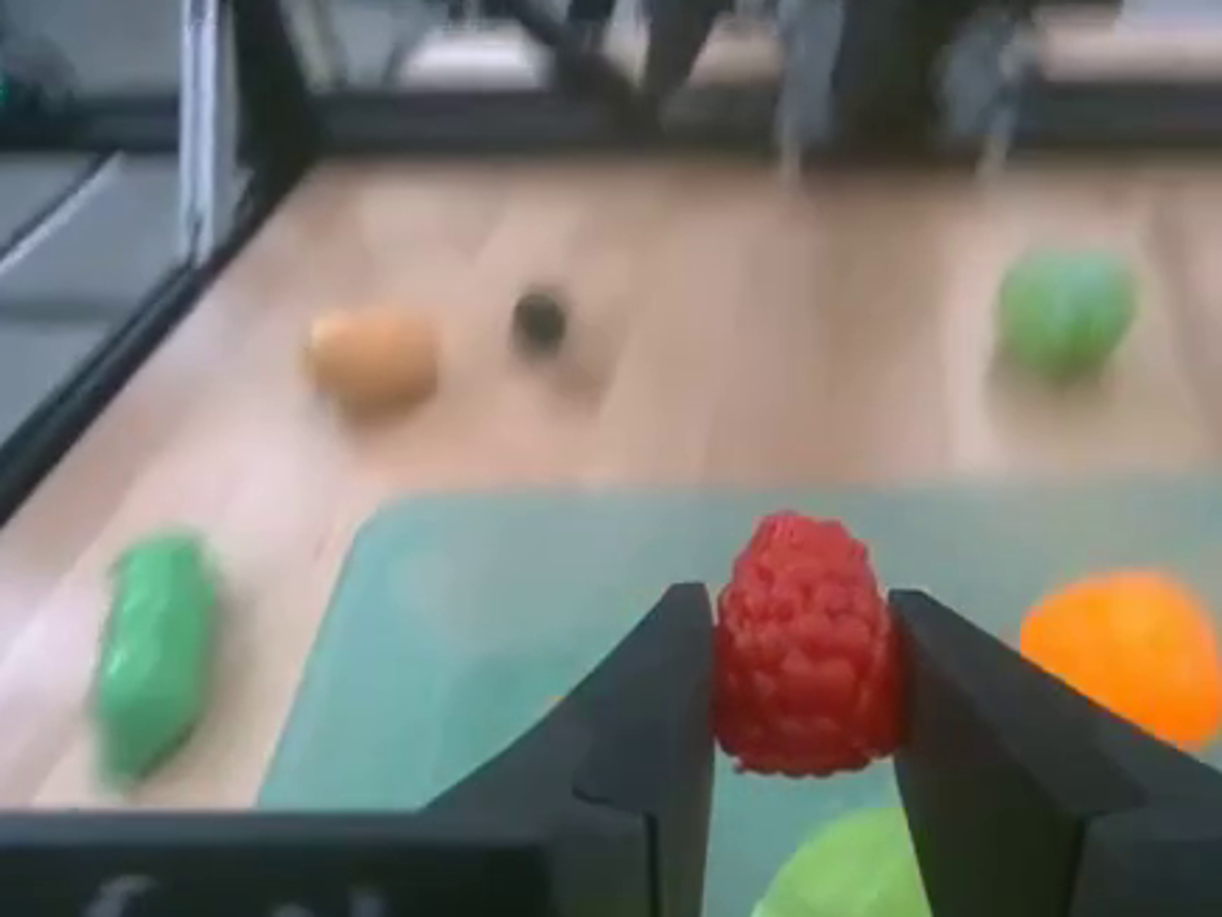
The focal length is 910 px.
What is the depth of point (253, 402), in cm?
40.5
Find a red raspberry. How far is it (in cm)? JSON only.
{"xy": [808, 699], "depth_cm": 9.1}
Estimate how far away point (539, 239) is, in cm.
47.8
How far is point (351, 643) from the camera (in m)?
0.246
